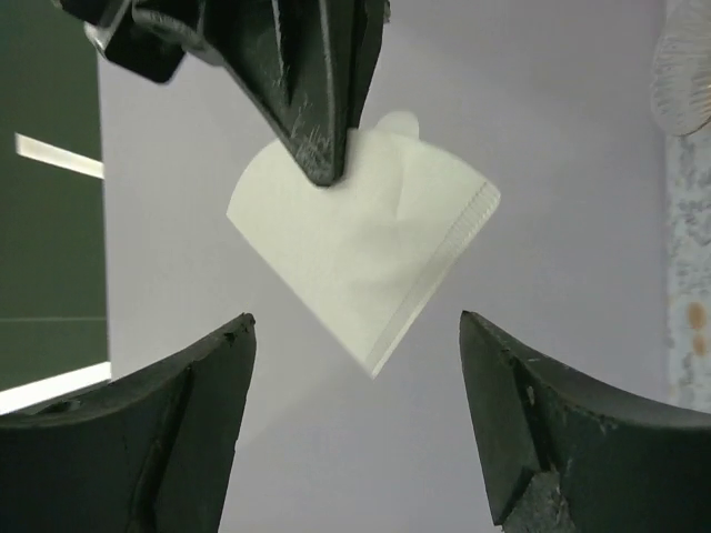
Input: What's the difference between how far point (631, 156) is and how far point (583, 496) is from the camera? Reply in plain English.
Output: The difference in camera distance, point (631, 156) minus point (583, 496), is 59.2 centimetres.
Input: Depth estimate for point (507, 262), please. Reply in plain English.
Output: Looking through the camera, point (507, 262) is about 68.8 centimetres away.
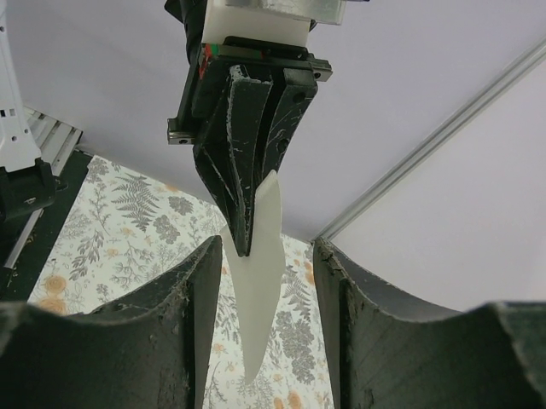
Input: What's the difference between how far point (334, 222) is and how far point (503, 236) is from the camera? Reply in plain English.
Output: The difference in camera distance, point (334, 222) minus point (503, 236), is 37.9 centimetres.
Input: Depth estimate for point (274, 51), please. Reply in plain English.
Output: Looking through the camera, point (274, 51) is about 18.3 centimetres away.
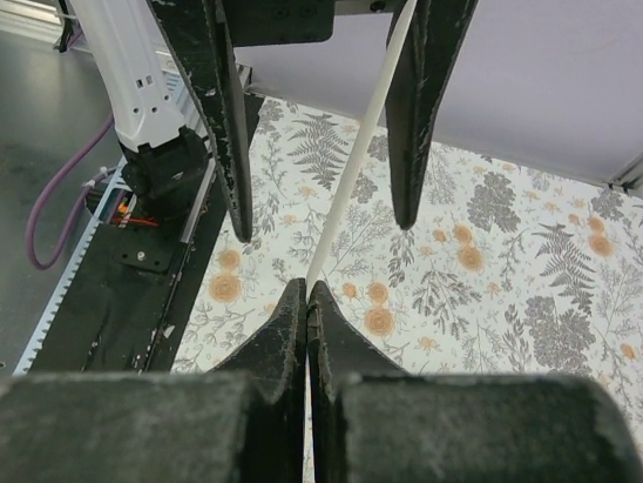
Input: What's the difference between how far point (606, 182) is and how far point (515, 356) is from the camera? Reply in plain English.
Output: The difference in camera distance, point (606, 182) minus point (515, 356), is 25.4 centimetres.
Input: Depth estimate for point (535, 279), please. Reply in plain English.
Output: Looking through the camera, point (535, 279) is about 68.1 centimetres away.
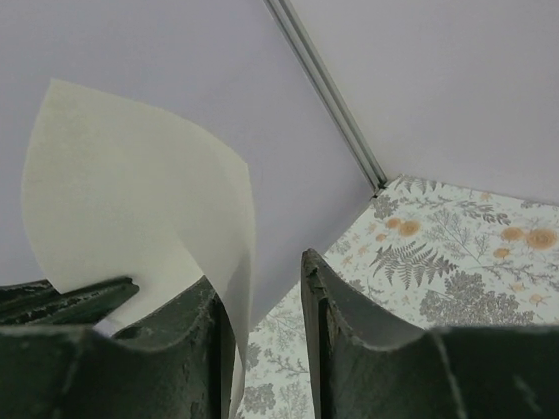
Input: What's the difference between how far point (407, 110) is and how far point (22, 153) is from the camera? Reply in plain English.
Output: The difference in camera distance, point (407, 110) minus point (22, 153), is 12.7 centimetres.
Input: Depth estimate for point (96, 273), please. Reply in plain English.
Output: Looking through the camera, point (96, 273) is about 15.1 centimetres away.
